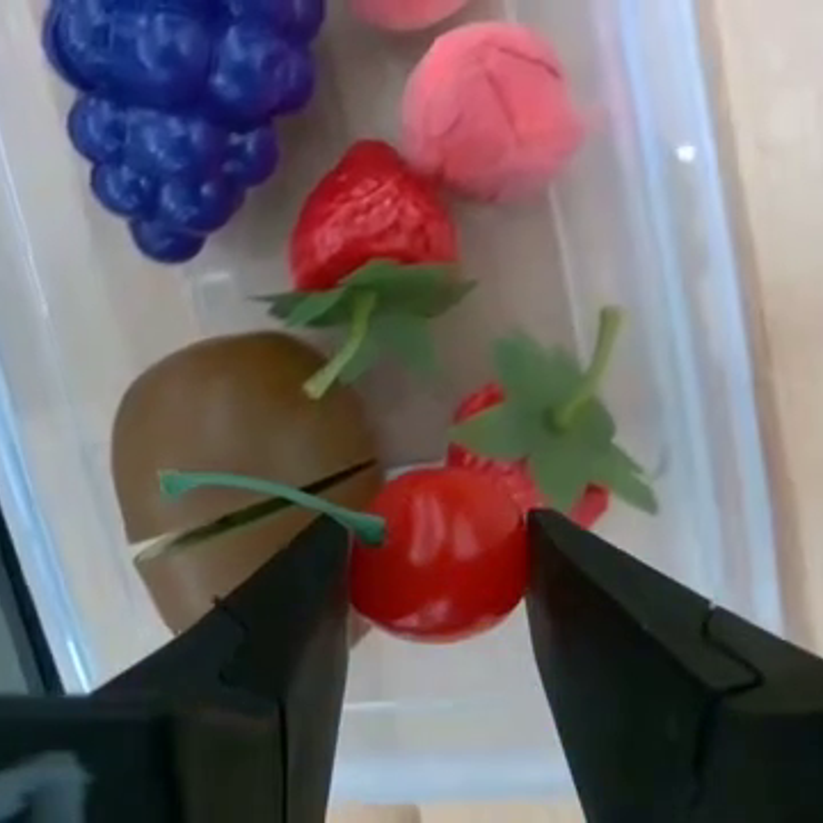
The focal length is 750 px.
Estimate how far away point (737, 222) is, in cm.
13.9
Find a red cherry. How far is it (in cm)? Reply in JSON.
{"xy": [442, 549], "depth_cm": 9.8}
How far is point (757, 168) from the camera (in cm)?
13.6
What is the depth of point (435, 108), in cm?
12.2
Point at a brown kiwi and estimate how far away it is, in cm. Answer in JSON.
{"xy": [236, 449], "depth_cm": 13.2}
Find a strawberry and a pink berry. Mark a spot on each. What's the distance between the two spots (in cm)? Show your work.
Strawberry: pixel (373, 218), depth ≈ 12.8 cm
Pink berry: pixel (492, 110), depth ≈ 12.0 cm
Difference in the image plane ≈ 2.4 cm
Depth difference = 12.8 - 12.0 = 0.8 cm
Straight-line distance = √(difference in the image plane² + depth difference²) = √(2.4² + 0.8²) = 2.5 cm
